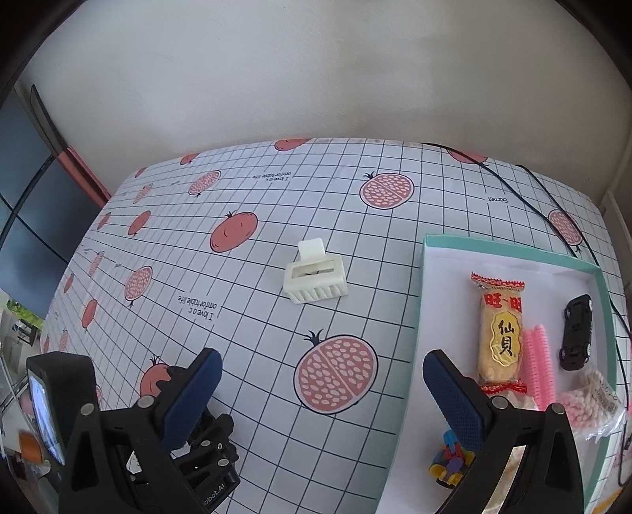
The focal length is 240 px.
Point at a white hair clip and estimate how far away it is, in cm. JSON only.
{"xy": [316, 279], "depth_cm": 19.8}
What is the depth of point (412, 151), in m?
0.301
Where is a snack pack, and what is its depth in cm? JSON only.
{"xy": [500, 332], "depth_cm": 14.0}
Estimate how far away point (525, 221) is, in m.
0.208
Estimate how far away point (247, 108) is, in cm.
41.6
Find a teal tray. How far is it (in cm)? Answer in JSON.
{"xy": [431, 253], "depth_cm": 20.6}
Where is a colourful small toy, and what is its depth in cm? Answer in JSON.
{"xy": [450, 467], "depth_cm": 10.2}
